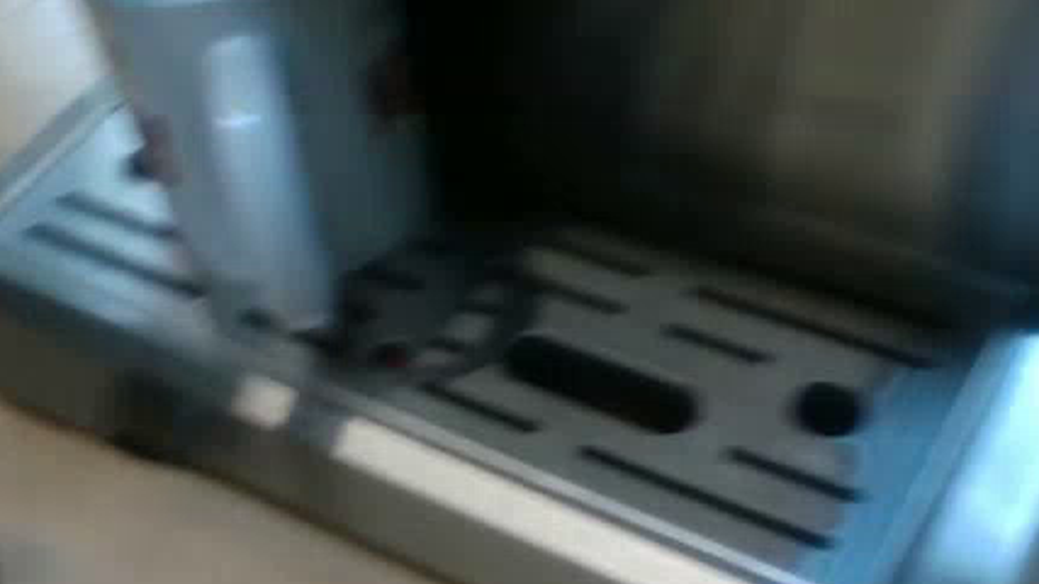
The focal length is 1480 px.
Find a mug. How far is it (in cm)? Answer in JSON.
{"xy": [244, 15], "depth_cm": 34.1}
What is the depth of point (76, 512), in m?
0.44
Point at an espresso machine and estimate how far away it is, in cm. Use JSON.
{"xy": [736, 375], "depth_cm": 37.3}
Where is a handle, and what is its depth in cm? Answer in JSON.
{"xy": [256, 144], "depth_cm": 34.4}
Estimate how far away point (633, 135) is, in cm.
41.1
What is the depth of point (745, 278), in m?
0.39
